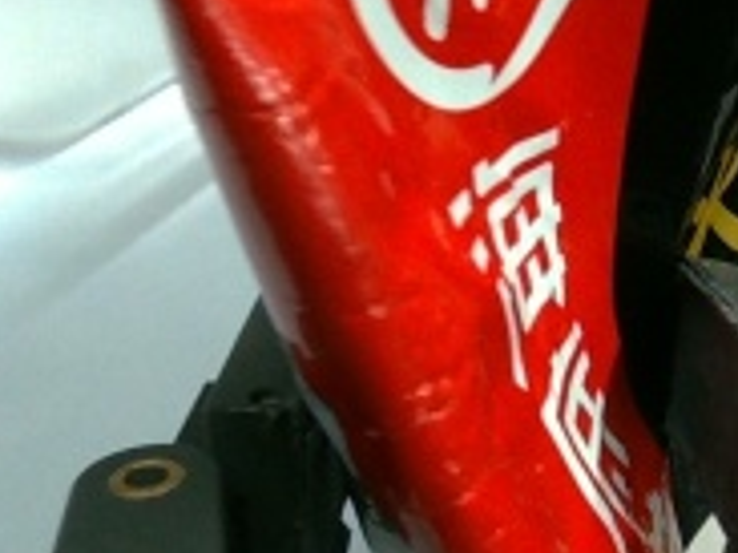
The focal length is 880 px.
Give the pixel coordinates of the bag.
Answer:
(473,292)

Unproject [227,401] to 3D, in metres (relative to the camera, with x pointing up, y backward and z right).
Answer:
(-0.010, -0.074, -0.012)

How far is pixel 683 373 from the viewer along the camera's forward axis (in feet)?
0.30

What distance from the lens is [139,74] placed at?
8.16 inches

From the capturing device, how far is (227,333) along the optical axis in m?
0.18

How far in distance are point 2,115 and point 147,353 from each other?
0.06 meters

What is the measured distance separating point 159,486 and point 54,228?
0.442 feet

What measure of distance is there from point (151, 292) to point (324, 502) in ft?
0.39

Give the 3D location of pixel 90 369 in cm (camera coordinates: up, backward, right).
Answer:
(-1.8, -17.3, -5.3)

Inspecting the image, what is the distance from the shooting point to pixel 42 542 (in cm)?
15.0

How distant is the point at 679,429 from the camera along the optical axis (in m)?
0.09

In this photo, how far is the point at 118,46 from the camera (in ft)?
0.63

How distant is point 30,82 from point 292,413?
0.13 meters

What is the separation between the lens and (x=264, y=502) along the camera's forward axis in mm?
75

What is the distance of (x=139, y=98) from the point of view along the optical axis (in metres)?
0.22
